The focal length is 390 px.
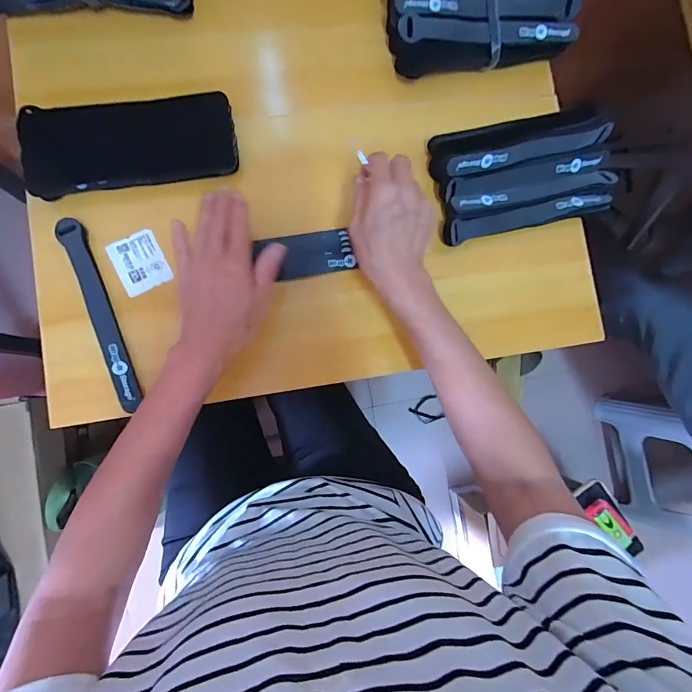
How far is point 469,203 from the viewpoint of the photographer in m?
0.426

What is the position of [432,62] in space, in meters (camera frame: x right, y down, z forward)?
(0.094, -0.314, 0.437)

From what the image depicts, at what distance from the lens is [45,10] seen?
39.5cm

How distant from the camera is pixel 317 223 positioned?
43.0 centimetres

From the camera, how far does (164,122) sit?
0.396m

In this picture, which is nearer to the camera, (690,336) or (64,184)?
(64,184)

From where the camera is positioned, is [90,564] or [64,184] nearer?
[90,564]

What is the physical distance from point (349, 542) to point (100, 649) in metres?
0.184

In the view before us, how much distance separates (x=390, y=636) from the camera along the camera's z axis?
0.720 ft

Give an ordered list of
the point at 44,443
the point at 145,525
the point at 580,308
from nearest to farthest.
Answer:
the point at 145,525 → the point at 580,308 → the point at 44,443

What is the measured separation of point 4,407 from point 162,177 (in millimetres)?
368

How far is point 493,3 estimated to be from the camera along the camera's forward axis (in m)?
0.428

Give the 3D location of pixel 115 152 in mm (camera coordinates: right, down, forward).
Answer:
(-238, -199, 393)

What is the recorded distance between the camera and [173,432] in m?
0.307

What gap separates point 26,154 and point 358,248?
0.341 meters

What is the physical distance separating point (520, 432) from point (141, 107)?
18.77 inches

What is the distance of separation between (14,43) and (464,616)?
65.4 cm

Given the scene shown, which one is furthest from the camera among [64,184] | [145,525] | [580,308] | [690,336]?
[690,336]

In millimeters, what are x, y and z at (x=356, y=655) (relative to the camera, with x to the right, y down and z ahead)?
(5, 167, 208)

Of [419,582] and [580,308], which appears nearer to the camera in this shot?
[419,582]

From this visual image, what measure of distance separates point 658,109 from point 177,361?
1335 mm

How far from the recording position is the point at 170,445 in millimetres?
306

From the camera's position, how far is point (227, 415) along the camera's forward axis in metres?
0.497
